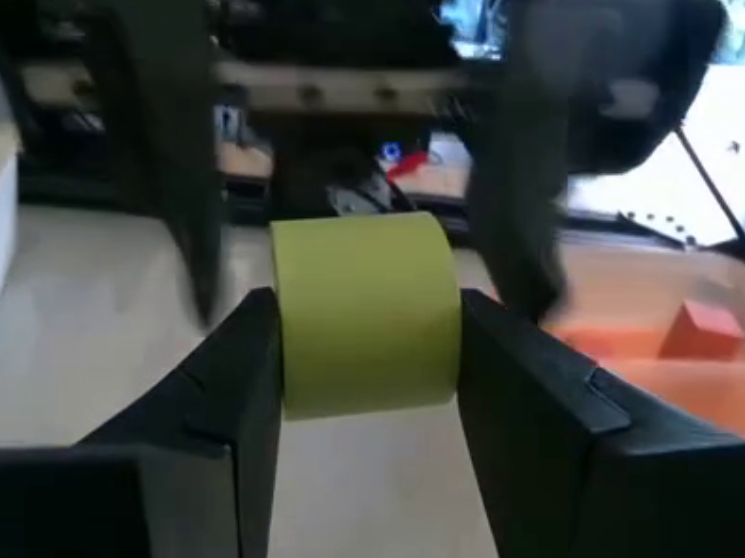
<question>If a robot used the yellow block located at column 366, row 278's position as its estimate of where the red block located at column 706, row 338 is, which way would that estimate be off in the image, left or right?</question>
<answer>left</answer>
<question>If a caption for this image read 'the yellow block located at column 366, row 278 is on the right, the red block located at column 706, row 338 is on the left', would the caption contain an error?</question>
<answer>yes</answer>
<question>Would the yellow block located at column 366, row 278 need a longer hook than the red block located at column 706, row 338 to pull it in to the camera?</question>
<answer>no</answer>
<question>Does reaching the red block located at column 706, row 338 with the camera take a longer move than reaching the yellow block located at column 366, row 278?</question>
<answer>yes</answer>
